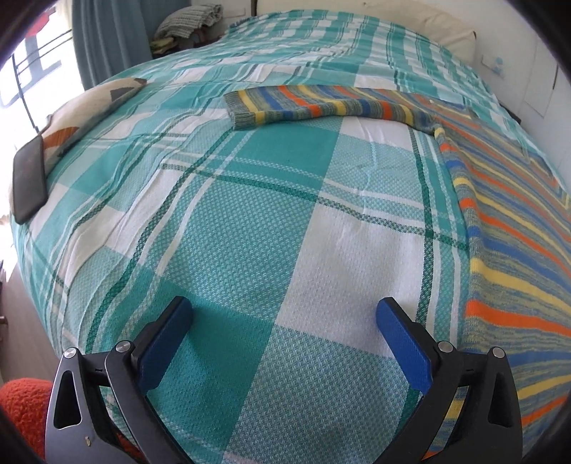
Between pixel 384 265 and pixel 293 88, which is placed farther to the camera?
pixel 293 88

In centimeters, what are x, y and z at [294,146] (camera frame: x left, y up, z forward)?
(-0.8, 6.8, 16.9)

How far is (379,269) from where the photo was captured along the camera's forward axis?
106mm

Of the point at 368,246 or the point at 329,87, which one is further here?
the point at 329,87

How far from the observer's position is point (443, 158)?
0.170m

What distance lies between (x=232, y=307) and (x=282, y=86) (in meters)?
0.273

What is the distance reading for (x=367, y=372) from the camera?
0.256ft

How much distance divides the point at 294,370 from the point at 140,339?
6.4cm

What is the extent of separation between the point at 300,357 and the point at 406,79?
19.41 inches

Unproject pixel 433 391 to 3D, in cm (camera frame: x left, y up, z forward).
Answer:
(-4.3, -4.6, 4.0)

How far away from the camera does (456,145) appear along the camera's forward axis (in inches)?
6.96

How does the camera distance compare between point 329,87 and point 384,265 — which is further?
point 329,87

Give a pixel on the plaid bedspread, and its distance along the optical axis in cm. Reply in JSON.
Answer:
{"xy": [271, 220], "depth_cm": 12.4}

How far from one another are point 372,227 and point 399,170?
0.226 feet

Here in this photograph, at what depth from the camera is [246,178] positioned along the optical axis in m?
0.146

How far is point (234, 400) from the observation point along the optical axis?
73 mm

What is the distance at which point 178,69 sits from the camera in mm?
402

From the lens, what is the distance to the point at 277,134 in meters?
0.180
